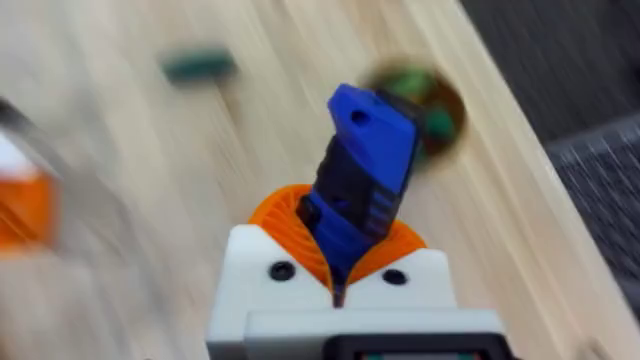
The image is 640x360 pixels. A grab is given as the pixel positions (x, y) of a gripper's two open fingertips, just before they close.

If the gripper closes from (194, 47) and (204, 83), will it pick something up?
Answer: Yes

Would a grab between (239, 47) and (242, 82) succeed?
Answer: No

